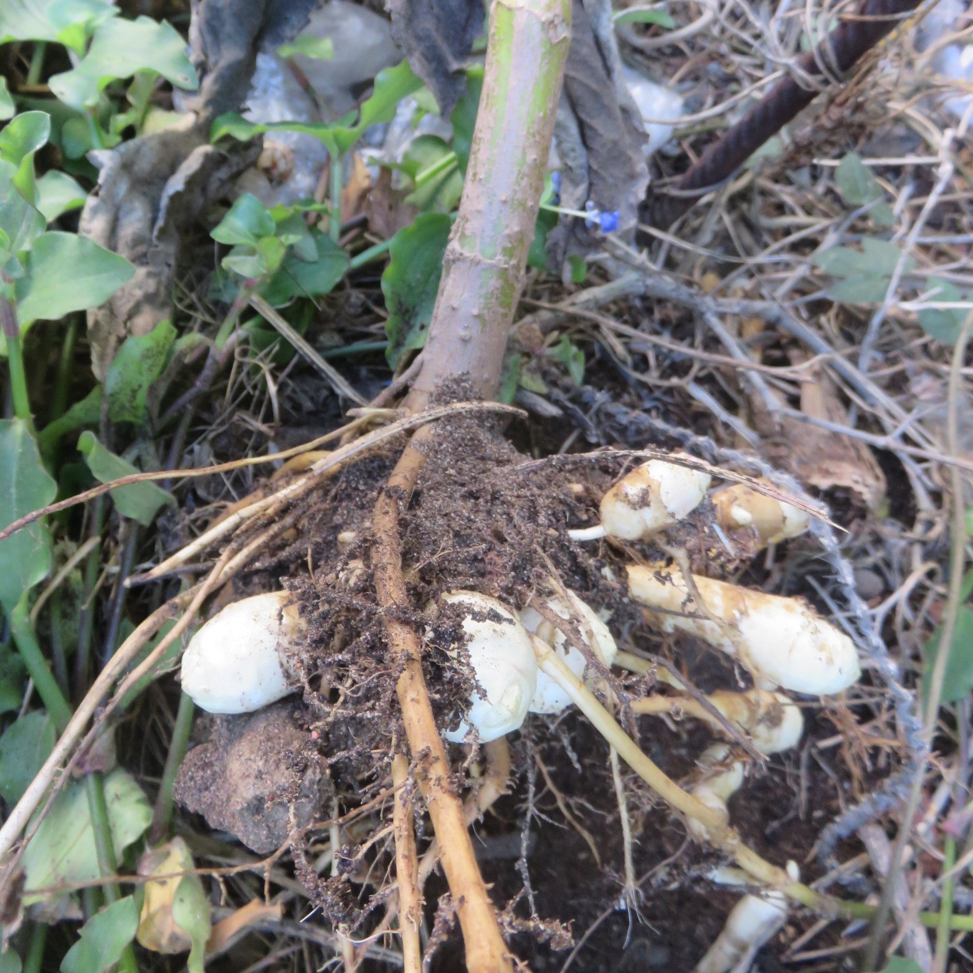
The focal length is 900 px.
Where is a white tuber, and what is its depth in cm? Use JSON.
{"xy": [754, 629], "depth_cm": 27.7}
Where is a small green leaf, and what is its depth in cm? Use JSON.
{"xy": [413, 281], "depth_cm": 33.7}
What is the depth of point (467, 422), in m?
0.299
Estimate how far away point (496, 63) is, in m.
0.289
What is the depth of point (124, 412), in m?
0.323
